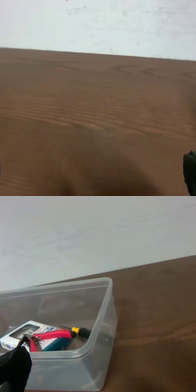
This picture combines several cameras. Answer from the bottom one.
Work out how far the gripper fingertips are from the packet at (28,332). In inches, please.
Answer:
13.1
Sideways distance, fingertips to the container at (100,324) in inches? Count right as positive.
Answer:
-0.8
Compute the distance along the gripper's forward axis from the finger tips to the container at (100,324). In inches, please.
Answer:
5.3
